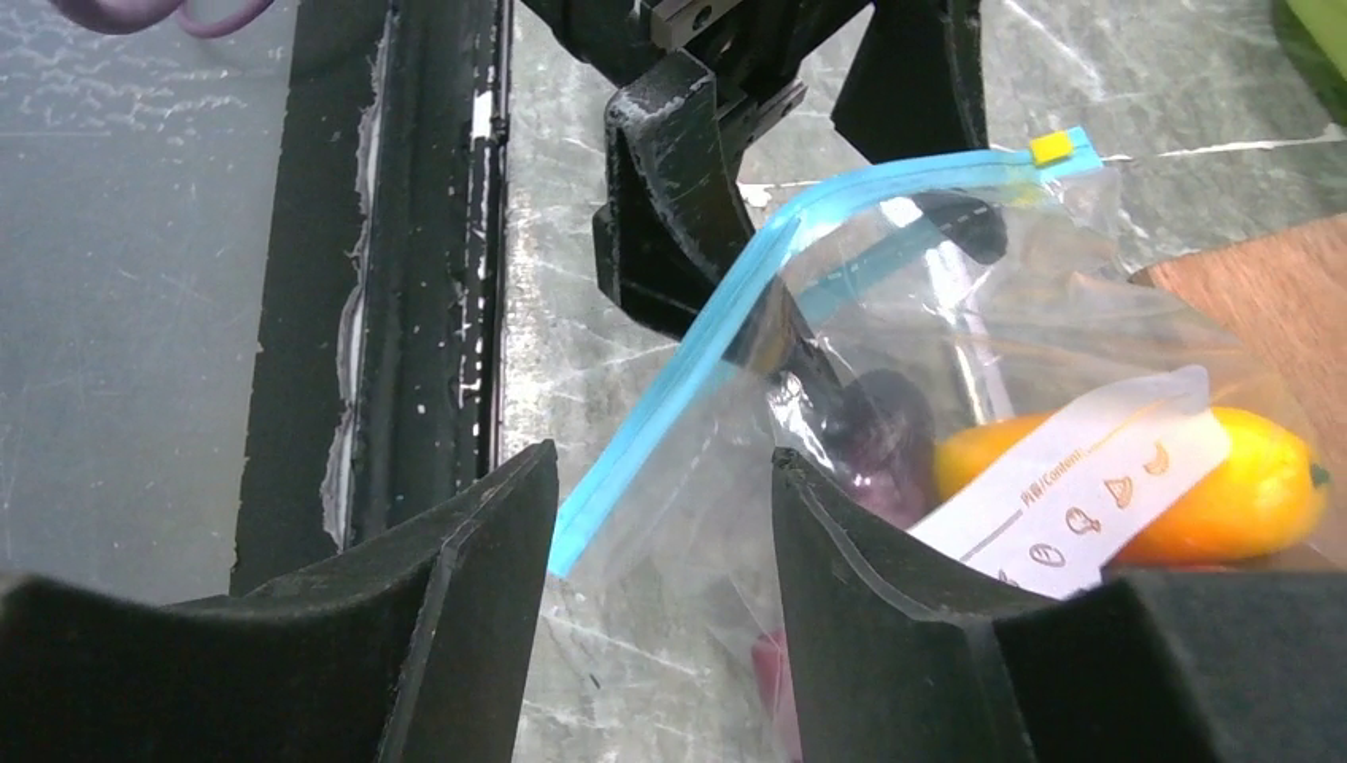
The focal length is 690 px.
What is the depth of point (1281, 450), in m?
0.20
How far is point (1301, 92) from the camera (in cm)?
34.2
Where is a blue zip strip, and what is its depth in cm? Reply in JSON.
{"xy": [810, 215], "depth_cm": 15.9}
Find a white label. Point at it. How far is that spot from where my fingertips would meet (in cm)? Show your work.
Where the fingertips would meet: pixel (659, 465), depth ≈ 14.9 cm
White label: pixel (1072, 491), depth ≈ 18.7 cm
Ahead = object depth - fingertip depth = 18.7 - 14.9 = 3.8 cm
Right of the fingertips ≈ 11.1 cm
Down from the fingertips ≈ 1.2 cm
Distance = √(ahead² + right² + down²) = √(3.8² + 11.1² + 1.2²) = 11.8 cm
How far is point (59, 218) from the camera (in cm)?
37.5
